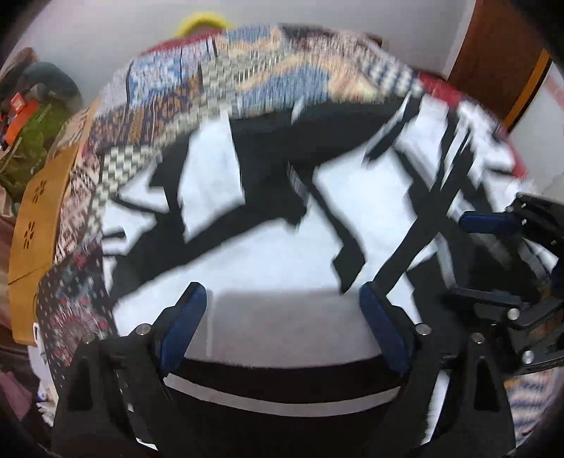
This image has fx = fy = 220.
<question>Is it the case that point 448,230 is closer to the camera than point 446,152?</question>
<answer>Yes.</answer>
<question>Let me know the depth of point 272,177. Report lengths in metres.</question>
<answer>0.146m.</answer>
<question>Tell me the distance from the camera to point 177,389. Report lengths in metres.</question>
<answer>0.104m.</answer>
<question>How far does point 293,360 lie from the point of view of this shot? Report lengths in metres.</question>
<answer>0.104m.</answer>
<question>Is it more than 0.2m from the camera to point 354,47?</question>
<answer>Yes.</answer>
<question>Tell me the distance from the viewpoint to point 342,301. Report lengths in metres.</question>
<answer>0.113m.</answer>
<question>Point 448,230 from point 446,152, distance? Report lengths in metres.</question>
<answer>0.080m.</answer>
